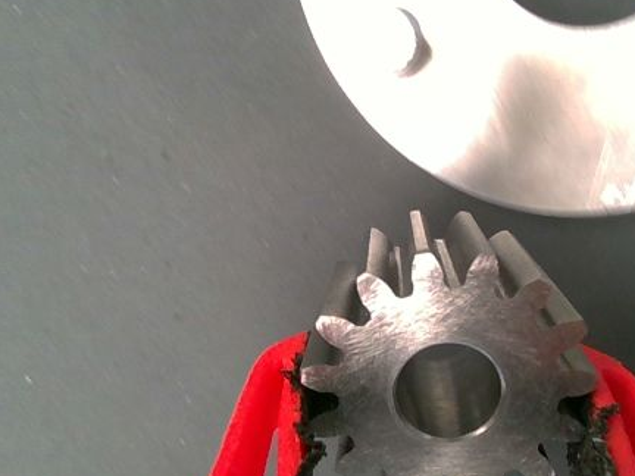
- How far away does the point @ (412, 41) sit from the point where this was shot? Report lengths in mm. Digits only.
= 131
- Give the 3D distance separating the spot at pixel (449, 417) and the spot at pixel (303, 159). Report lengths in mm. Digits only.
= 88
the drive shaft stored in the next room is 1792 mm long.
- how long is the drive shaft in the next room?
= 1792 mm
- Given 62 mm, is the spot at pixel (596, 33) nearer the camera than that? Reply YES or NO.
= NO
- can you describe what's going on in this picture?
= a metal gear with a round hole through its middle is held between two red gripper fingers at the bottom of the view. up in the top right there's part of a shiny, rounded metal piece, and both are over a plain dark grey surface with a few light specks.
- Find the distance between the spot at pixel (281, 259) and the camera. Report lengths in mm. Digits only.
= 160
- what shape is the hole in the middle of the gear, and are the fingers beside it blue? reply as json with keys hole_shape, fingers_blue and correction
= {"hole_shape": "round", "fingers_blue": false, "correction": "the fingers are red, not blue"}
